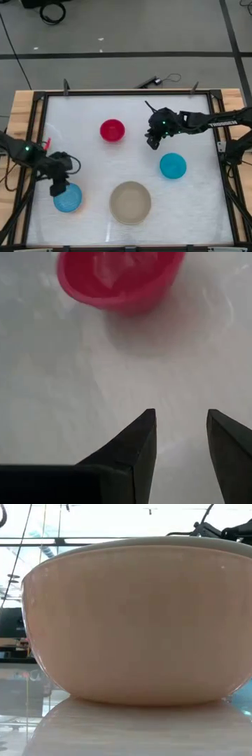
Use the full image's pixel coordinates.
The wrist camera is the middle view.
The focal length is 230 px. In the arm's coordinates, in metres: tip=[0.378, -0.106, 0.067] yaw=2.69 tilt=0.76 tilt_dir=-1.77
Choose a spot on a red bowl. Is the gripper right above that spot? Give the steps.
Red bowl: at (119, 276)
Where the gripper would land: (194, 437)
Error right in the picture ≈ -0.068 m
Error up in the picture ≈ 0.166 m
Picture right, in the arm's axes = (cos(yaw), sin(yaw)) = (cos(2.69), sin(2.69)) = (-0.900, 0.436)
Picture up, in the arm's axes = (-sin(yaw), cos(yaw)) = (-0.436, -0.900)
Move = error right × picture right + error up × picture up = -0.068 × (-0.900, 0.436) + 0.166 × (-0.436, -0.900) = (-0.011, -0.179) m
Goal = tip + move = (0.378, -0.106) + (-0.011, -0.179) = (0.367, -0.285) m
Distance to move = √((-0.011)² + (-0.179)²) = 0.179 m
Lined up (within 0.02 m)? 0.179 ≥ 0.02, so no
